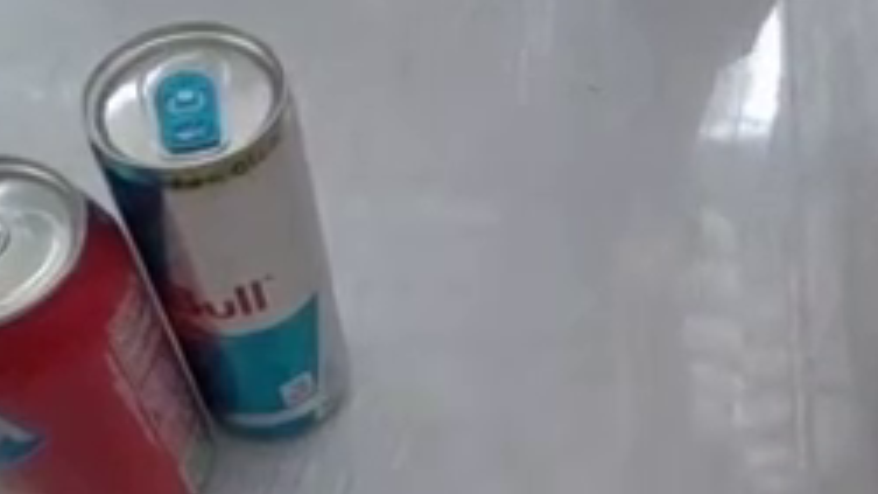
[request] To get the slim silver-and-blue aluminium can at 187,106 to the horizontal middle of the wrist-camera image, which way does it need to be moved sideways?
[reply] Right.
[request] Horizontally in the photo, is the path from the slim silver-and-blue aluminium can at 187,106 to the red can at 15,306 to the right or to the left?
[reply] Left.
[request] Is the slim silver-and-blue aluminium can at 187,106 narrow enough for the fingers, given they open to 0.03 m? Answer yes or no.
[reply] No.
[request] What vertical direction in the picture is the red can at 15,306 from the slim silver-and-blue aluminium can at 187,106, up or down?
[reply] Down.
